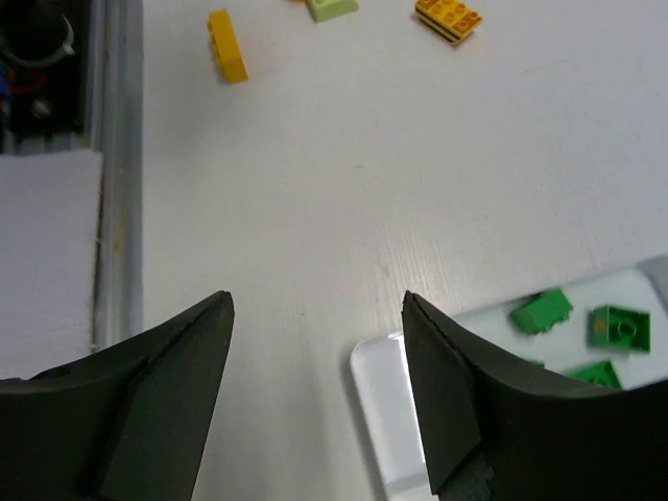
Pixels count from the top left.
Is the dark green lego at (618, 328)'s pixel column index in the image lower than the orange-yellow lego at (449, 18)'s?
No.
If a rail moved the gripper sideways until it reached the dark green lego at (618, 328), would it carry the gripper right or left in the camera image?
Right.
If I draw an arrow from the gripper to the orange-yellow lego at (449, 18), does it point right or left?
Right.
Were the photo printed and hung upside down on a wall, which of the dark green lego at (618, 328) or the orange-yellow lego at (449, 18) would be seen nearer the ceiling?
The dark green lego.
